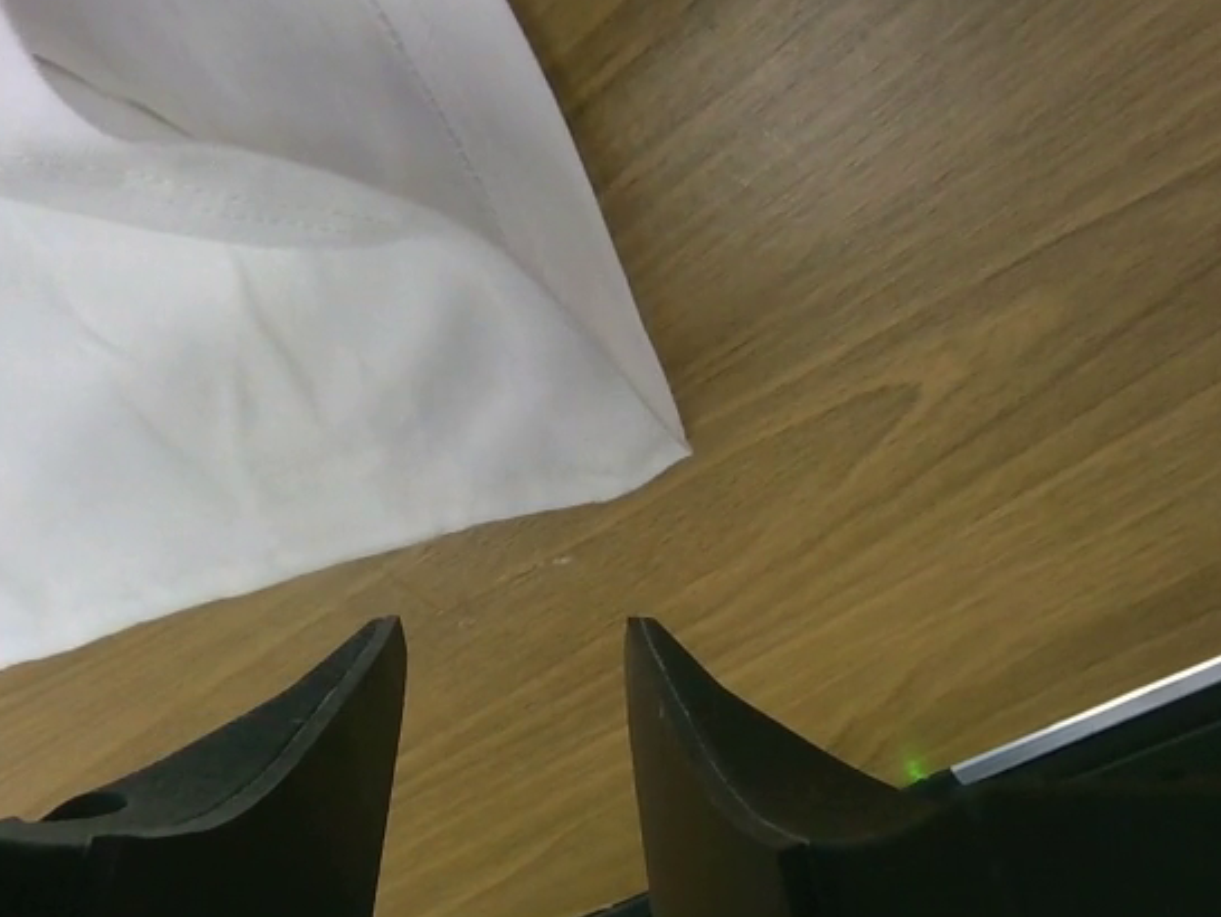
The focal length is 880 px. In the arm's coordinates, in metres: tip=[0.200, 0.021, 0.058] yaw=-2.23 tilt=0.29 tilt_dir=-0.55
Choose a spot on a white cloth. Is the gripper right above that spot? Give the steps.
White cloth: at (224, 285)
Where the gripper would land: (524, 492)
Gap right in the picture ~ -0.055 m
Gap up in the picture ~ 0.046 m
Picture right, in the arm's axes = (cos(yaw), sin(yaw)) = (cos(-2.23), sin(-2.23)) = (-0.612, -0.790)
Picture up, in the arm's axes = (-sin(yaw), cos(yaw)) = (0.790, -0.612)
Move = gap right * picture right + gap up * picture up = -0.055 * (-0.612, -0.790) + 0.046 * (0.790, -0.612) = (0.070, 0.015) m
New position = tip + move = (0.200, 0.021) + (0.070, 0.015) = (0.270, 0.036) m
Distance to move = sqrt(0.070**2 + 0.015**2) = 0.072 m
Lined up (within 0.02 m)? 0.072 >= 0.02, so no
